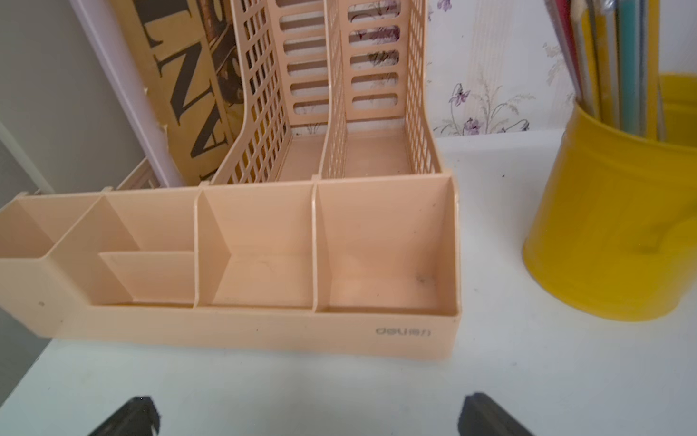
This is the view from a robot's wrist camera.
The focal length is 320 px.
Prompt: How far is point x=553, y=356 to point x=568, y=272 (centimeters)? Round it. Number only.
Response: 5

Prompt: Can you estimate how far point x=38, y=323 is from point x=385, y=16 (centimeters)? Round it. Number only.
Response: 44

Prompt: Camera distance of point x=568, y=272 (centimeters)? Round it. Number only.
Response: 23

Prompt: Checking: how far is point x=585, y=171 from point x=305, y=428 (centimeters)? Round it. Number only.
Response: 21

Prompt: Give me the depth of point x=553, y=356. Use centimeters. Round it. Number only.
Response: 21

